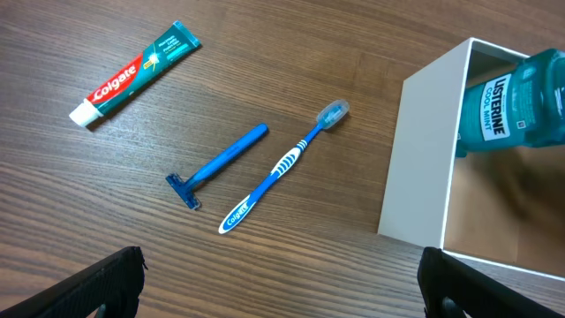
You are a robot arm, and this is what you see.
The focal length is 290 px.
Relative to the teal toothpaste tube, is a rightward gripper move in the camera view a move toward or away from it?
Away from.
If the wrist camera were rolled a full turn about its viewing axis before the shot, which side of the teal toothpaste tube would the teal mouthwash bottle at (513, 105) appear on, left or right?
Right.
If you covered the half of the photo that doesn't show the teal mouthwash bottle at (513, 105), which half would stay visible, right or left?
Right.
